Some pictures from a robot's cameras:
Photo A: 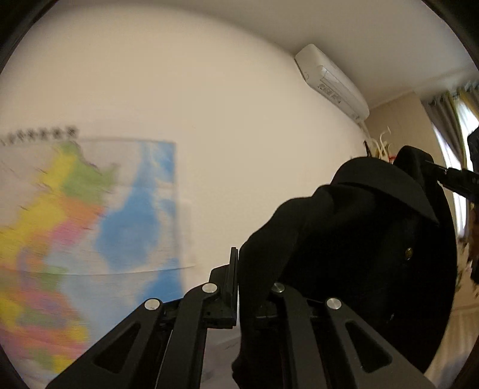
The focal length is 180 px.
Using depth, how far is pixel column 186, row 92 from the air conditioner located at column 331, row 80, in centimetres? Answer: 96.6
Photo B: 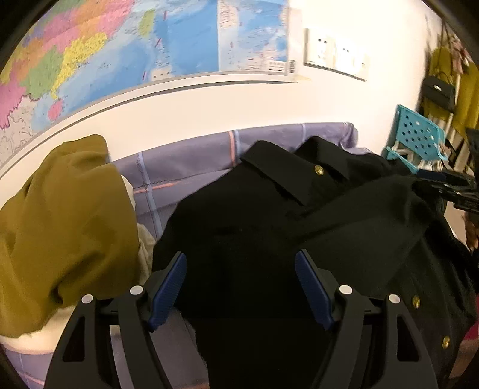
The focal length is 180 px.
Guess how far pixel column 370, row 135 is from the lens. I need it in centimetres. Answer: 51.1
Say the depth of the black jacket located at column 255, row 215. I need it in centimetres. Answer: 19.9
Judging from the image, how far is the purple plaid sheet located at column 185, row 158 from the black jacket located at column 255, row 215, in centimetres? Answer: 17.0
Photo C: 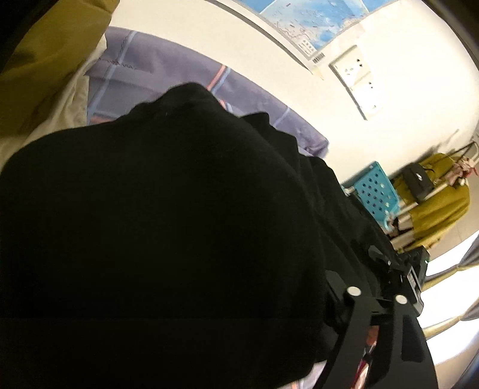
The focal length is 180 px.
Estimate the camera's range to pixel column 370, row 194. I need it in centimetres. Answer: 66.8
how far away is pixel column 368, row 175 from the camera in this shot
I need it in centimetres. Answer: 68.0
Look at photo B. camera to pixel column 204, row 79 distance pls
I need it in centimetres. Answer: 23.7
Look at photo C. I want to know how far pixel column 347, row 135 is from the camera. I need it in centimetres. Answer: 47.0
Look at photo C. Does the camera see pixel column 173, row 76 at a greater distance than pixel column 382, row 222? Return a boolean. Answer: false
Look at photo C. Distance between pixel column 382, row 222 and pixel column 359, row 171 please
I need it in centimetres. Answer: 25.6
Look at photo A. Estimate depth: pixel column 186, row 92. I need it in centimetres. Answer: 45.7
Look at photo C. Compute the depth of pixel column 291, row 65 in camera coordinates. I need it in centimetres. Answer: 26.1
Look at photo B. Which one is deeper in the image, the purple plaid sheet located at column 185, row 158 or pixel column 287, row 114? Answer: pixel column 287, row 114
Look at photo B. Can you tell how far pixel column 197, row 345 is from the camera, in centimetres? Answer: 12.6
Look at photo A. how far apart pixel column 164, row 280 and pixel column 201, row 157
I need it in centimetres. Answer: 30.5
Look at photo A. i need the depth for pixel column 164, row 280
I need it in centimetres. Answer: 33.5
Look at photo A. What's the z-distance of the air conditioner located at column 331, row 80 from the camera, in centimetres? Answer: 86.1
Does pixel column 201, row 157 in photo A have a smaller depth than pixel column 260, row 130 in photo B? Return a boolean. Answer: false
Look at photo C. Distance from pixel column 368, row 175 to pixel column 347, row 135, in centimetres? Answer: 33.7
